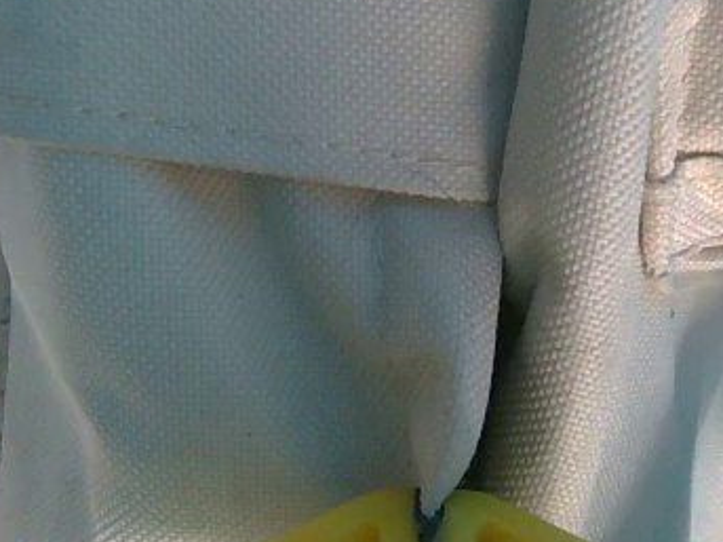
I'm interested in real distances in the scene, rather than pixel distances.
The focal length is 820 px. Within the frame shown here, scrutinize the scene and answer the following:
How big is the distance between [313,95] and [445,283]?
0.026 m

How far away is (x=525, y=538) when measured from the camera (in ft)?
0.256

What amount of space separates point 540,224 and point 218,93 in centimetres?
4.0

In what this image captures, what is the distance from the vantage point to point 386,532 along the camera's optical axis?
0.081m

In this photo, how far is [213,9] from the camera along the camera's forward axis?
92 millimetres

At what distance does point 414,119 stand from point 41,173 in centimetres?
4.3

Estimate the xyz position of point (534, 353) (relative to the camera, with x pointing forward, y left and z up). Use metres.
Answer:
(0.096, -0.020, -0.010)

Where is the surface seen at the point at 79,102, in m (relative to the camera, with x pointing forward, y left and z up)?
(0.094, 0.032, 0.019)

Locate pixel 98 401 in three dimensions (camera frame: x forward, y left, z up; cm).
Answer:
(10.3, 3.2, -1.6)

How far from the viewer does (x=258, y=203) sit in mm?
101

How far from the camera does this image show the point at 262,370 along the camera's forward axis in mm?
104

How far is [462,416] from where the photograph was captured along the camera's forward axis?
90 mm

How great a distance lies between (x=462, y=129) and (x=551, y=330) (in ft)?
0.084

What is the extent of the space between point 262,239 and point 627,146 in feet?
0.146

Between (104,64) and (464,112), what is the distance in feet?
0.136

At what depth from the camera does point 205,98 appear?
0.309ft

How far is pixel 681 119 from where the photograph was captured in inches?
3.89

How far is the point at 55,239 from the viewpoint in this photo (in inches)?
3.84
